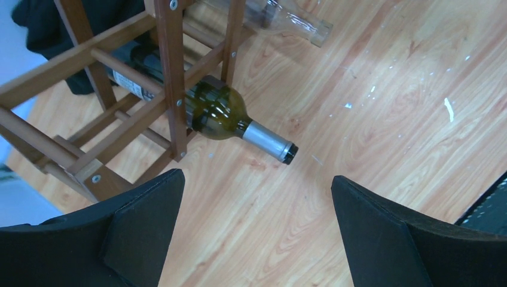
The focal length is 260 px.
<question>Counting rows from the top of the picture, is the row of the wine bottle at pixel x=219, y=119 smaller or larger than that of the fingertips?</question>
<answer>Smaller.</answer>
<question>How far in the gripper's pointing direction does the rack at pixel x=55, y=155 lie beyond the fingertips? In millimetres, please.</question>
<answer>40 mm.</answer>
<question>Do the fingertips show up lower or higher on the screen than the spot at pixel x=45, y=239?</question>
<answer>Higher.</answer>
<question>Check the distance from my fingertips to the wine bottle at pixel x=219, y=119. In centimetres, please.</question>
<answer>18.2 cm.</answer>
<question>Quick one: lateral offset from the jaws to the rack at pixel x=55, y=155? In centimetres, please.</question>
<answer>Left 16.1 cm.</answer>
